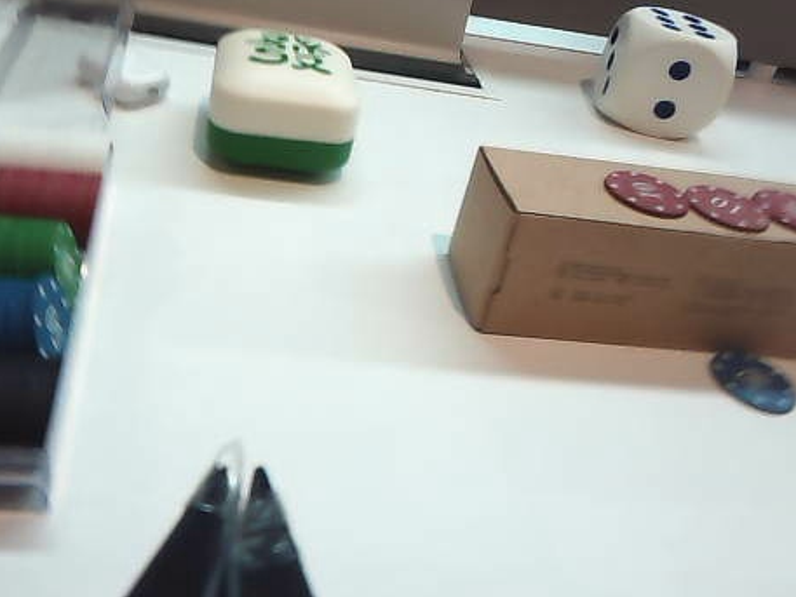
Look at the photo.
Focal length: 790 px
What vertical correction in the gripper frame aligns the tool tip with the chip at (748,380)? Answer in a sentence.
The up/down move of the end effector in its own frame that lines it up with the chip at (748,380) is 183 mm down.
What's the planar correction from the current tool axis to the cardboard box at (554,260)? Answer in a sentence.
The sideways and vertical offset from the gripper's axis to the cardboard box at (554,260) is 116 mm to the right and 124 mm down.
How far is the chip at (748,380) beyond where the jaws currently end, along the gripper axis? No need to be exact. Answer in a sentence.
Counting only the direction the gripper points, the chip at (748,380) is ahead of the jaw tips by 219 mm.
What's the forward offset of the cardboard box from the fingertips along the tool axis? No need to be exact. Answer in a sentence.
Along where the gripper points, the separation between its tips and the cardboard box is 232 mm.
